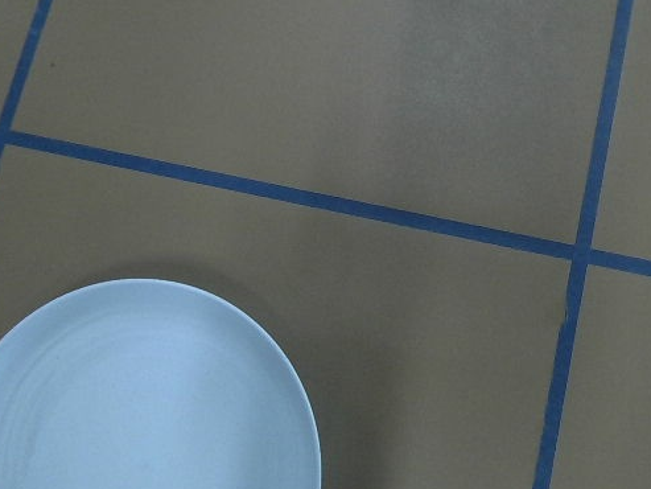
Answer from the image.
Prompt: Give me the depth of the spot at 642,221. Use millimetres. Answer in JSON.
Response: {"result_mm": 384}

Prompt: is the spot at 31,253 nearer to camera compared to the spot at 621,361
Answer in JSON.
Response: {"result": false}

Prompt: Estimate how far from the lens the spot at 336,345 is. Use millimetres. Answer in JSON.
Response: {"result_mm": 396}

